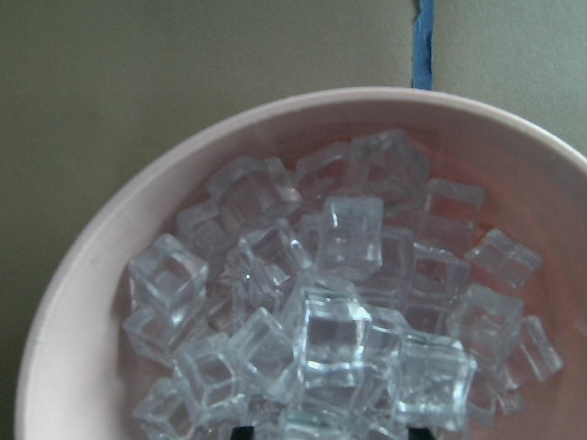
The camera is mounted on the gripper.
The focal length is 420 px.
Estimate how far from the lens the pink bowl is. Give it in inches. Just the number.
5.6
how far the ice located at x=349, y=247 from the pink bowl located at x=83, y=380
Give it in inches. Just the number.
4.0
From this photo, how wide is the ice located at x=349, y=247 in inches? Just the number.
0.8
What's the distance from my viewpoint to the ice located at x=349, y=247 in inches? Just the number.
5.8
